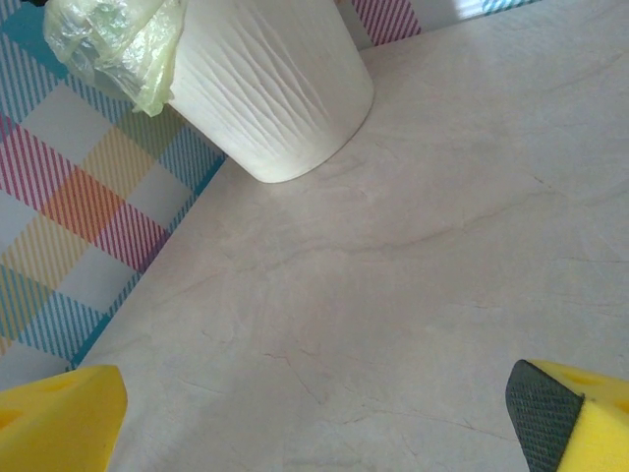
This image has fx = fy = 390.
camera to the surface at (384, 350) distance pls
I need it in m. 0.296 m.
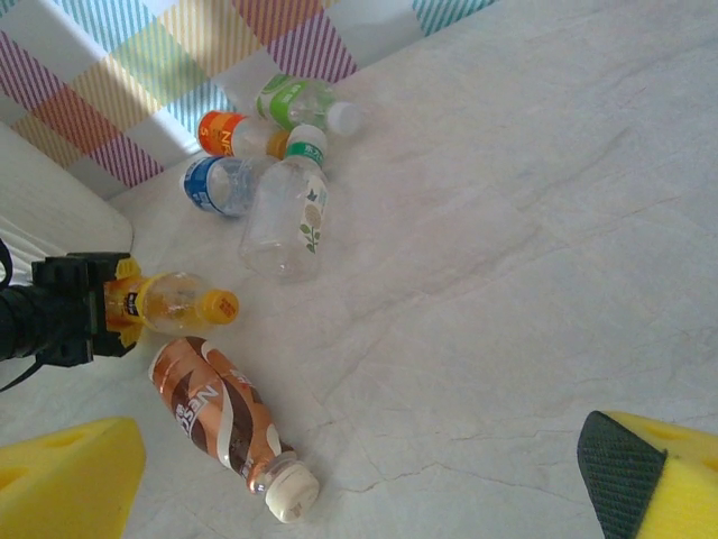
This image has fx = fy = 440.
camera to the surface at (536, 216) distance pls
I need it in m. 0.314 m.
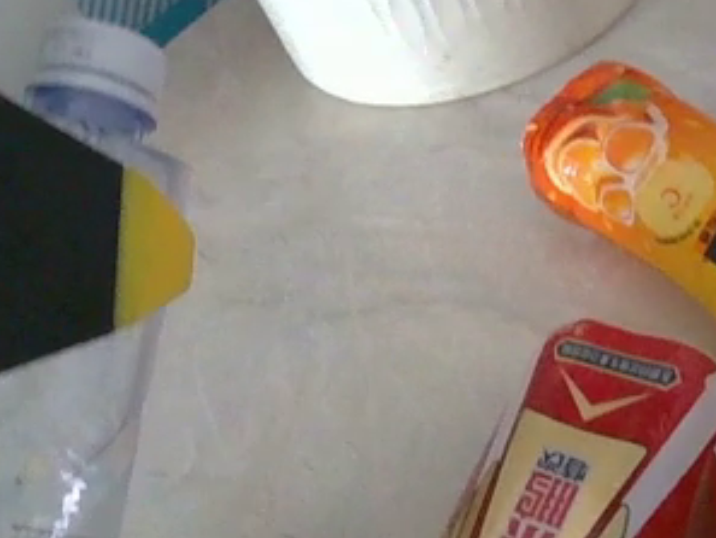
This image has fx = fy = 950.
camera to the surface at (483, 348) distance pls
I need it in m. 0.375 m.
